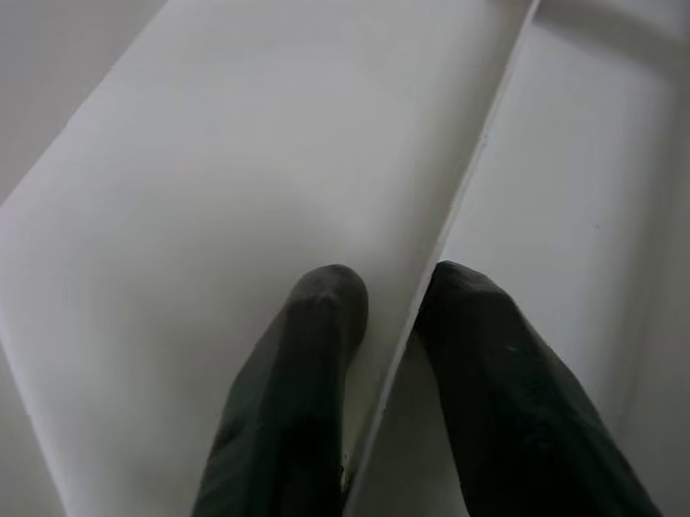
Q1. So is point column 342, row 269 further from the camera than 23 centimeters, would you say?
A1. No

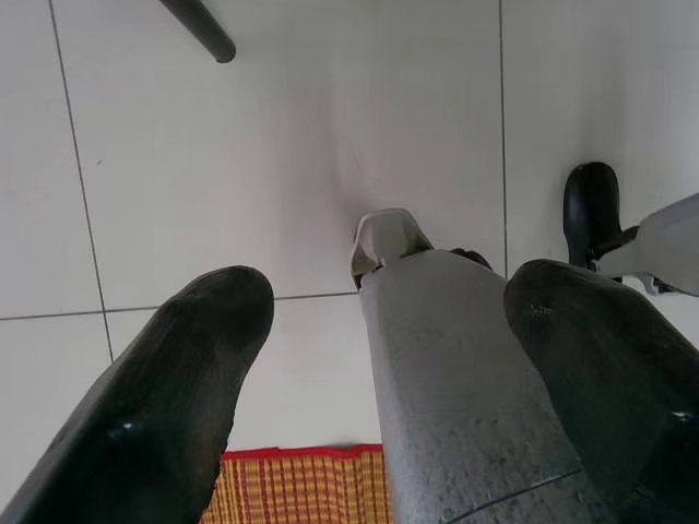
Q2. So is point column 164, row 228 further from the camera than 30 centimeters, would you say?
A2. Yes

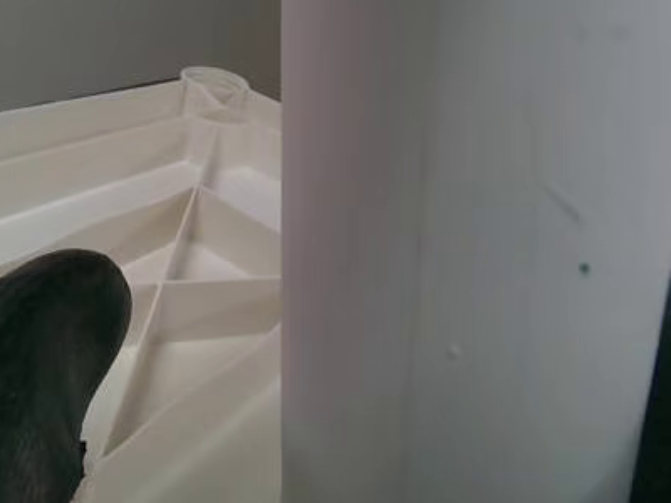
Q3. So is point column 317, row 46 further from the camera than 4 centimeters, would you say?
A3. Yes

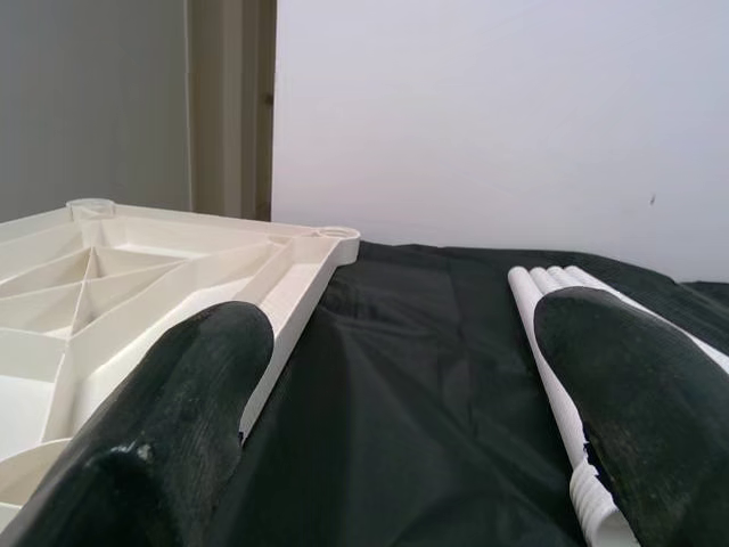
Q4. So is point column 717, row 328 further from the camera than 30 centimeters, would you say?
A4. Yes

